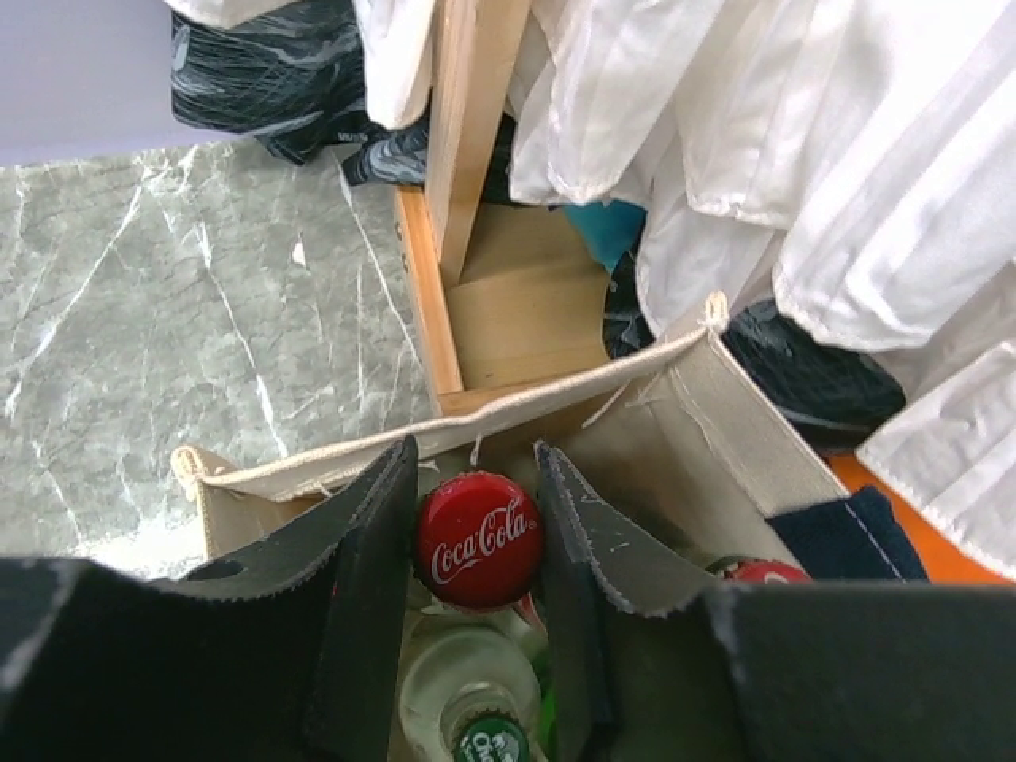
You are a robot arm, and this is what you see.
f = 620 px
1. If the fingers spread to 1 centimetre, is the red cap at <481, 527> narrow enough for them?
No
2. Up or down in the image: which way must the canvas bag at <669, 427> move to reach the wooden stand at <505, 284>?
up
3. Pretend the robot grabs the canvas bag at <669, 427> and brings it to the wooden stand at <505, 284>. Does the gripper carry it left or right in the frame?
left
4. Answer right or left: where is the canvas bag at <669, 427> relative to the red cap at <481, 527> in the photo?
right
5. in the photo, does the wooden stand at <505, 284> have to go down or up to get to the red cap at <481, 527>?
down
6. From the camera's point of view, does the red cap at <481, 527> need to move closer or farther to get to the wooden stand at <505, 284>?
farther
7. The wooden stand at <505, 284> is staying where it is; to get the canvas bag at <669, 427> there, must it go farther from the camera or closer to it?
farther
